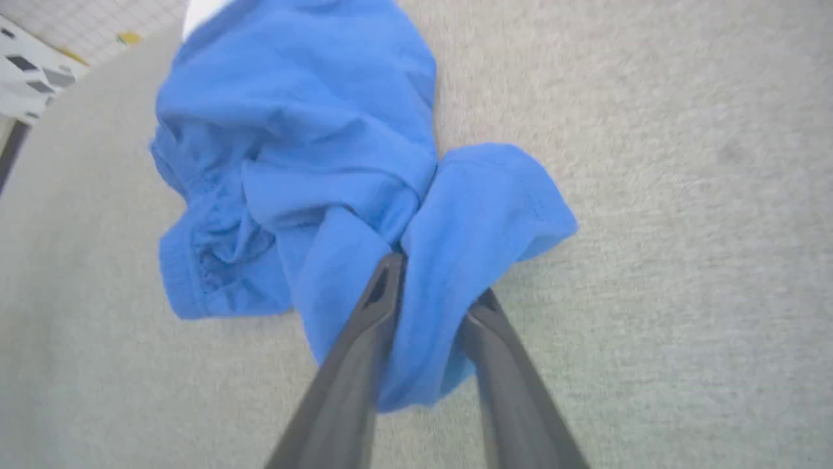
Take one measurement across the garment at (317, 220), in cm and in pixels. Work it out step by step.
Physical size ≈ 18.0 cm
Edges: (248, 315), (434, 62)
Size in pixels = √((434 - 248)² + (315 - 62)²) = 314 px
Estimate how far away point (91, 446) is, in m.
0.201
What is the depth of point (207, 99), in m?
0.157
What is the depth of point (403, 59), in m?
0.175
